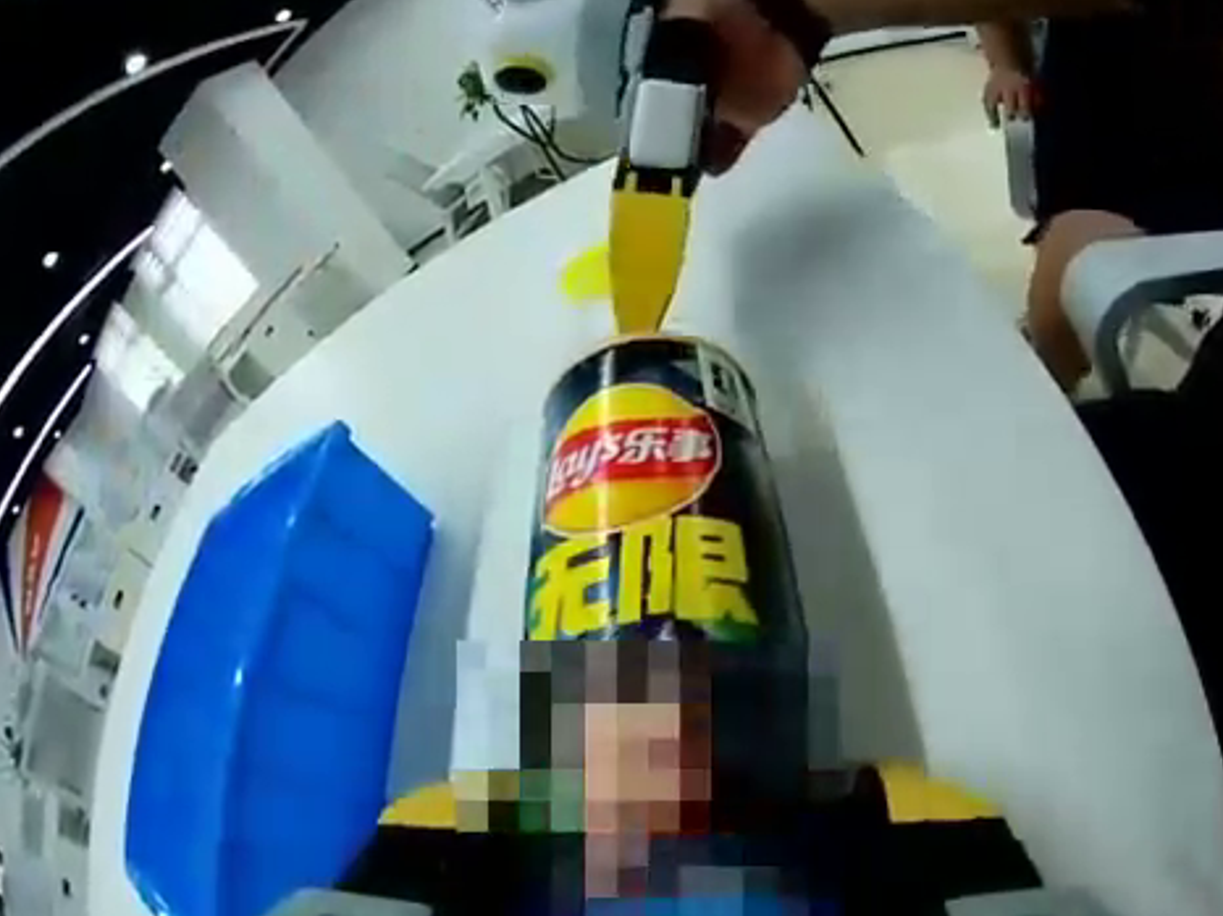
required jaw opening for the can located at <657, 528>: 2.2 in.
